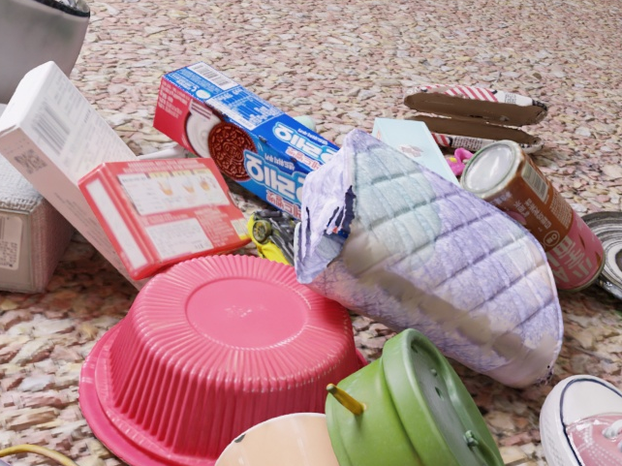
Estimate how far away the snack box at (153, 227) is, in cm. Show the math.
Opposite edges: (100, 225), (226, 184)
True span ≈ 9.4 cm
Span in pixels = sqrt((226 - 100)^2 + (225 - 184)^2) = 133 px
Focal length ≈ 890 px
Distance from the camera = focal length * true span / span in pixels = 890 * 9.4 / 133 = 62.9 cm
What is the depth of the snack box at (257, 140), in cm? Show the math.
Opposite edges: (162, 75), (316, 169)
True span ≈ 15.6 cm
Span in pixels = sqrt((316 - 162)^2 + (169 - 75)^2) = 180 px
Distance from the camera = focal length * true span / span in pixels = 890 * 15.6 / 180 = 77.1 cm
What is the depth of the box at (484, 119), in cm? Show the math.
Opposite edges: (403, 98), (547, 115)
True span ≈ 15.9 cm
Span in pixels = sqrt((547 - 403)^2 + (115 - 98)^2) = 145 px
Distance from the camera = focal length * true span / span in pixels = 890 * 15.9 / 145 = 97.6 cm
